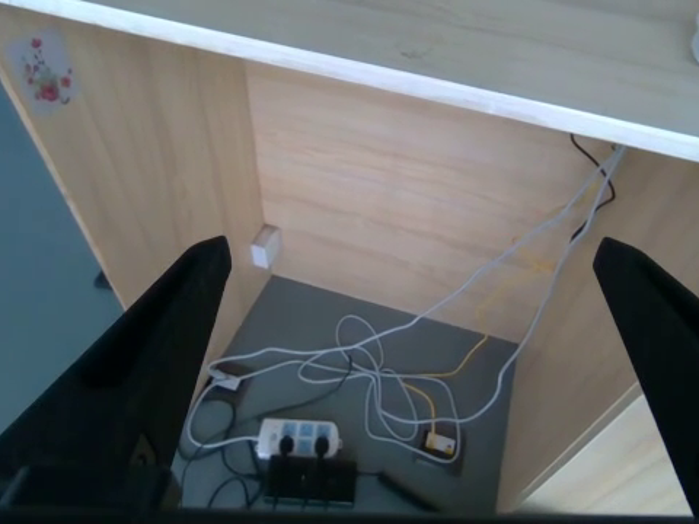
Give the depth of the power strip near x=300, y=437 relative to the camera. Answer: about 1.045 meters
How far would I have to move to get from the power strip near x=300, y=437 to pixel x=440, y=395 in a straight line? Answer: about 0.339 meters
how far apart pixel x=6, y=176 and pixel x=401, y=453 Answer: about 1.420 meters
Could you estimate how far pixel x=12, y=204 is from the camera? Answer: about 1.468 meters
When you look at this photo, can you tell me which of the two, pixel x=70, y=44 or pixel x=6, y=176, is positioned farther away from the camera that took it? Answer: pixel x=6, y=176
